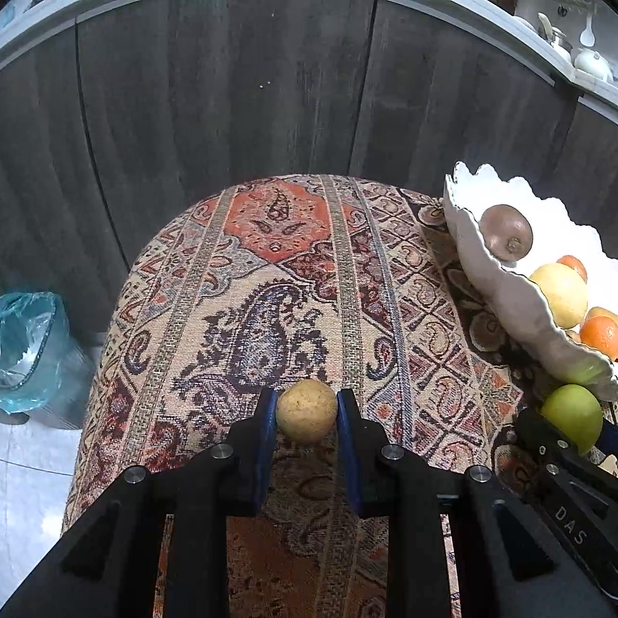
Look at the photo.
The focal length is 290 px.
> To slide the brown kiwi until it touches the small tan fruit @ <305, 408>, which way, left or right, must the brown kiwi be pushed as seen in the image?
left
> Were the two exactly the same model, which would appear tinier in this gripper's view, the brown kiwi or the small tan fruit @ <305, 408>?
the brown kiwi
> Which wording, closer to or farther from, turns 'the brown kiwi is ___ the lens than the small tan fruit @ <305, 408>' into a correct statement?
farther from
> In a NumPy image array indexed as img[row, col] with row 0 at the top, is the row index of the small tan fruit @ <305, 408> smaller than that of the brown kiwi?
no
> If this photo were mirrored by mistake, on which side of the brown kiwi would the small tan fruit @ <305, 408> appear, right or left?
right
